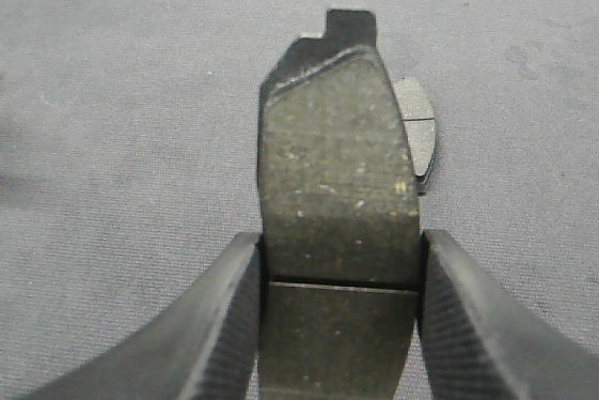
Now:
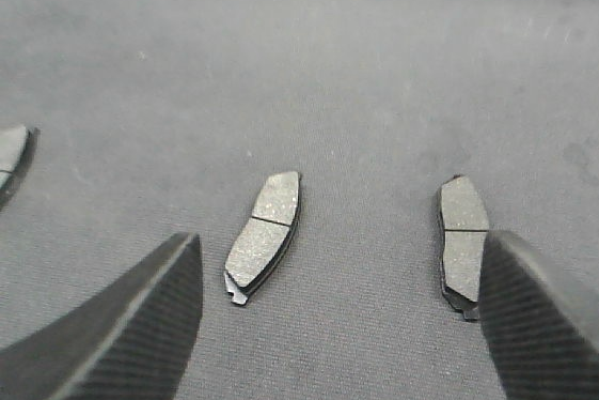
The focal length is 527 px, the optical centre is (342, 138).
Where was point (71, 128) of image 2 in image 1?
[36, 61]
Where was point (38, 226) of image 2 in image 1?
[9, 144]
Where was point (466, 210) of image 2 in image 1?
[412, 103]
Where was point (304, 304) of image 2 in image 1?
hidden
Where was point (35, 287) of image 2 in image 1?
[8, 195]
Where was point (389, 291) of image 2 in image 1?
hidden
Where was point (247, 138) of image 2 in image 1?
[207, 60]
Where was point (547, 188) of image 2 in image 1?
[488, 84]
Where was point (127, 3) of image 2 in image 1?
out of view
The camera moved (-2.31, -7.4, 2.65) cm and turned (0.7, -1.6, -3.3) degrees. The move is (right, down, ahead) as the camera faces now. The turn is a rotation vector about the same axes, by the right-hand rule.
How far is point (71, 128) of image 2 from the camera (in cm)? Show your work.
In image 1: (36, 61)
Lens distortion: small
Without the rotation = (36, 61) rotated by (-0.7, 1.6, 3.3) degrees = (61, 52)
Shift in y = 52 - 128 = -76 px
Pixels from centre = 52 - 138 = -86 px
Depth = (focal length × move down - pixels from centre × move ahead) / shift = (527 × (-7.4) - (-86) × 2.65) / (-76) = (-3899.8 - (-227.9)) / (-76) = -3671.9 / (-76) = 48.3 cm
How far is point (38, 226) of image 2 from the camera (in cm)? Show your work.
In image 1: (9, 144)
Lens distortion: small
Without the rotation = (9, 144) rotated by (-0.7, 1.6, 3.3) degrees = (29, 132)
Shift in y = 132 - 226 = -94 px
Pixels from centre = 132 - 138 = -6 px
Depth = (focal length × move down - pixels from centre × move ahead) / shift = (527 × (-7.4) - (-6) × 2.65) / (-94) = (-3899.8 - (-15.9)) / (-94) = -3883.9 / (-94) = 41.3 cm
